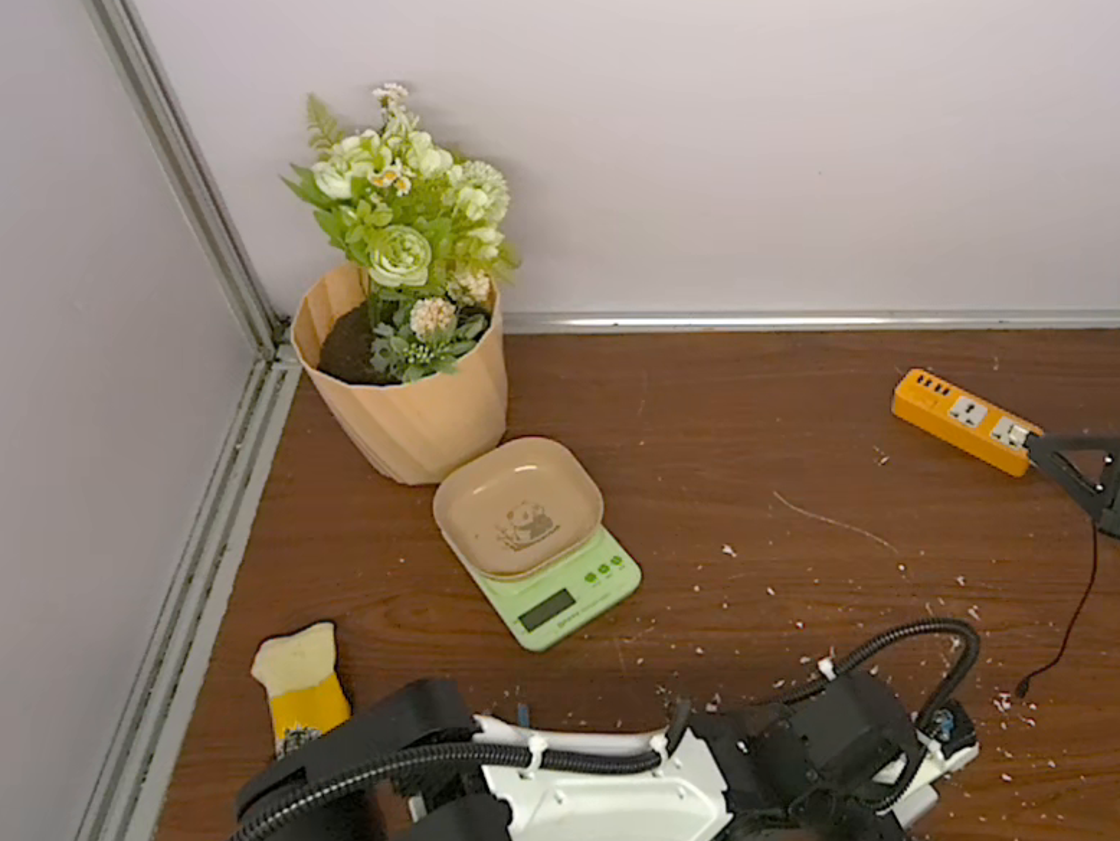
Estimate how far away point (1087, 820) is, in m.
0.873
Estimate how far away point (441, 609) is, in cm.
99.5
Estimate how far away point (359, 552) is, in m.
1.056
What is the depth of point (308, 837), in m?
0.468
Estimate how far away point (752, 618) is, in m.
0.995
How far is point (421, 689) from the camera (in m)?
0.497
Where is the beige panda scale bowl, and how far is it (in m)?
(518, 504), 1.028 m
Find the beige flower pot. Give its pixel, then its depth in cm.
(452, 425), 99.2 cm
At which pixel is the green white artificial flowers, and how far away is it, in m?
(425, 228), 0.940 m
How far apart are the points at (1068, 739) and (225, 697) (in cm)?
75.8
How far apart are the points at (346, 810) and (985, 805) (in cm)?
58.0
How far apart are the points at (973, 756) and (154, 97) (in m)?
0.943
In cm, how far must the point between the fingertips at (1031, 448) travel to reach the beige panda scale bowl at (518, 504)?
49.4
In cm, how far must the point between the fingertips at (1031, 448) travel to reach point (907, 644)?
21.1
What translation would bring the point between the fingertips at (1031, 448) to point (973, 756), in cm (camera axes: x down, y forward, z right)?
22.4, -3.0, -5.2
